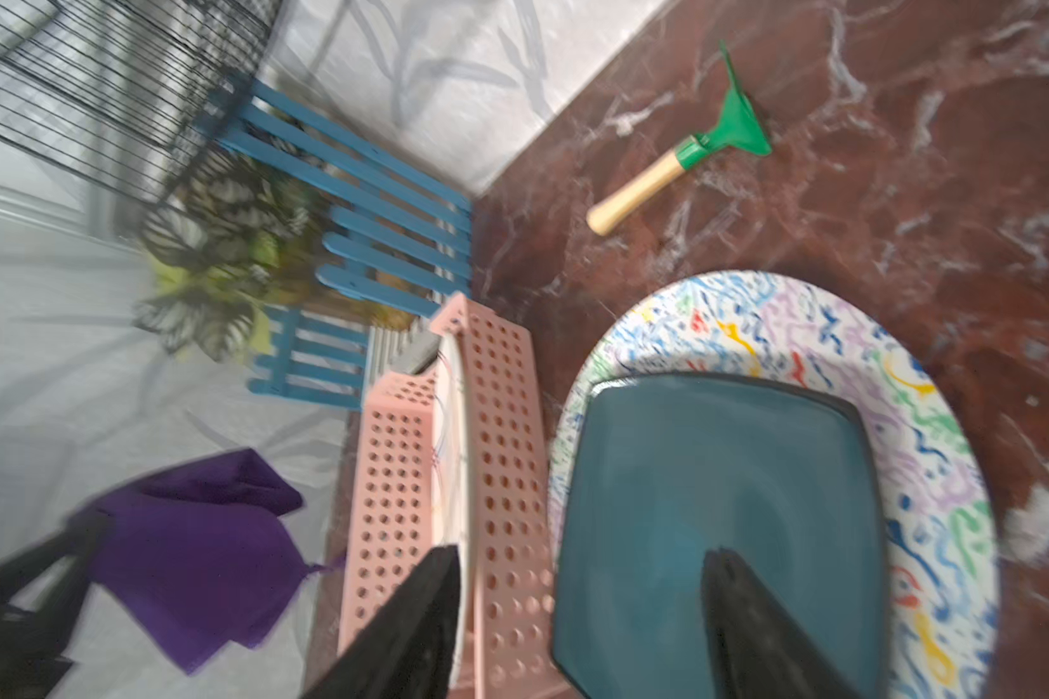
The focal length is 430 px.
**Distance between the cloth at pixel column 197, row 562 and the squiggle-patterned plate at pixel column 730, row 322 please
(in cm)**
Close to 43.7cm.

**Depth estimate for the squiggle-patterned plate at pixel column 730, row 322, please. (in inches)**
Approximately 10.6in.

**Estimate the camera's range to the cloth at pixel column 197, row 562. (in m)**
It's roughly 0.335m from the lens.

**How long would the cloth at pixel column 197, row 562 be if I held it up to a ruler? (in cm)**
About 14.6cm.

